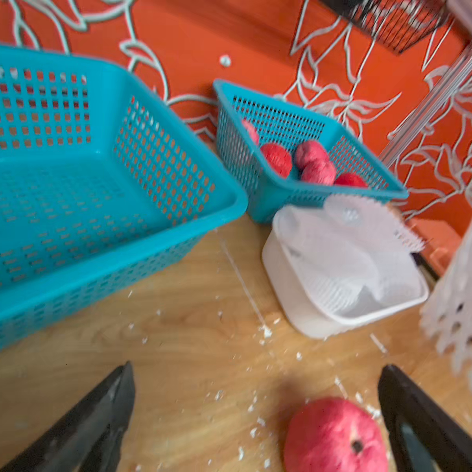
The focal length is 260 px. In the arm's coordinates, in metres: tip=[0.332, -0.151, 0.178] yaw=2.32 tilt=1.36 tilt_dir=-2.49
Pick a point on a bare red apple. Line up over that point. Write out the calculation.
Bare red apple: pixel (334, 439)
Spot straight below the gripper: (164, 471)
Gap right in the image ≈ 0.103 m
Gap up in the image ≈ 0.014 m
Image right, in the arm's axes = (cos(yaw), sin(yaw)) = (cos(2.32), sin(2.32)) = (-0.681, 0.732)
Image up, in the arm's axes = (-sin(yaw), cos(yaw)) = (-0.732, -0.681)
Move = gap right · image right + gap up · image up = 0.103 · (-0.681, 0.732) + 0.014 · (-0.732, -0.681) = (-0.080, 0.066) m
Target = tip + move = (0.332, -0.151) + (-0.080, 0.066) = (0.252, -0.085) m
Length of the move = √((-0.080)² + 0.066²) = 0.104 m
Already lined up (within 0.02 m)? 0.104 ≥ 0.02, so no
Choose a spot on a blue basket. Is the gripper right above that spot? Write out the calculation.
Blue basket: pixel (50, 187)
Spot straight below the gripper: (164, 471)
Gap right in the image ≈ -0.188 m
Gap up in the image ≈ 0.215 m
Image right, in the arm's axes = (cos(yaw), sin(yaw)) = (cos(2.32), sin(2.32)) = (-0.681, 0.732)
Image up, in the arm's axes = (-sin(yaw), cos(yaw)) = (-0.732, -0.681)
Move = gap right · image right + gap up · image up = -0.188 · (-0.681, 0.732) + 0.215 · (-0.732, -0.681) = (-0.029, -0.284) m
Target = tip + move = (0.332, -0.151) + (-0.029, -0.284) = (0.303, -0.435) m
Length of the move = √((-0.029)² + (-0.284)²) = 0.285 m
Lined up (within 0.02 m)? 0.285 ≥ 0.02, so no
